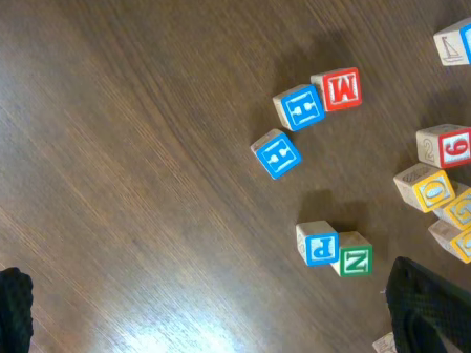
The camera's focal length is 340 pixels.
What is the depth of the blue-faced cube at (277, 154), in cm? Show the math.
Physical size: about 3.5 cm
Opposite edges: (264, 136), (288, 169)
Size in pixels = sqrt((288 - 264)^2 + (169 - 136)^2) = 41 px
Distance from the camera = focal length * physical size / size in pixels = 340 * 3.5 / 41 = 29.0 cm
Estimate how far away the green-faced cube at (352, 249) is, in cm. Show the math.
Physical size: about 4.0 cm
Opposite edges: (352, 232), (352, 275)
Size in pixels = 275 - 232 = 43 px
Distance from the camera = focal length * physical size / size in pixels = 340 * 4.0 / 43 = 31.6 cm
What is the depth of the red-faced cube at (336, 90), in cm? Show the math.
Physical size: about 3.3 cm
Opposite edges: (320, 94), (360, 85)
Size in pixels = sqrt((360 - 320)^2 + (94 - 85)^2) = 41 px
Distance from the camera = focal length * physical size / size in pixels = 340 * 3.3 / 41 = 27.4 cm
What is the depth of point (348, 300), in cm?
35.7
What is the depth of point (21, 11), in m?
0.292
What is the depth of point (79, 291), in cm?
35.4
